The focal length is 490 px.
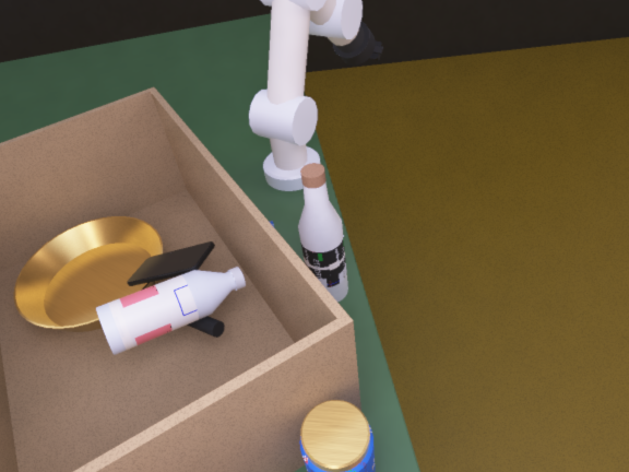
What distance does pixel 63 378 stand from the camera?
2.302 feet

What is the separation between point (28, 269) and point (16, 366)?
0.17 m

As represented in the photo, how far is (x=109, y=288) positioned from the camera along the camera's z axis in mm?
811

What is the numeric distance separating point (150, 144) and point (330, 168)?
1479mm

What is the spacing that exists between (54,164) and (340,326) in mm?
620

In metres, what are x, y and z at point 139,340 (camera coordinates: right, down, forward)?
(-0.216, 0.129, 0.607)

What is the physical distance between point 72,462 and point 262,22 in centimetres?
137.1

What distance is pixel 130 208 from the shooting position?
942 millimetres

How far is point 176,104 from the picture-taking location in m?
1.25

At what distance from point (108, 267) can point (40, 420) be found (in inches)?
10.65

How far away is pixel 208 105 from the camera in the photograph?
122.9 cm

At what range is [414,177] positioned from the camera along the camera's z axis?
86.62 inches

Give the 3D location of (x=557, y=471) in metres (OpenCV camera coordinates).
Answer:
(0.628, 0.608, 1.294)

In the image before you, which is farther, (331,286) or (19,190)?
(19,190)

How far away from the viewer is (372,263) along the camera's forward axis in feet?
6.12

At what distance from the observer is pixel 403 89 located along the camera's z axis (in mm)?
2758

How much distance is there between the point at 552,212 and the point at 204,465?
184.1 cm

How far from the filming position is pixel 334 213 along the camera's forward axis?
2.145 feet

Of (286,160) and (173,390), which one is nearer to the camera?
(173,390)

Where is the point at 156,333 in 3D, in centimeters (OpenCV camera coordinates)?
(-19.8, 12.2, 61.6)
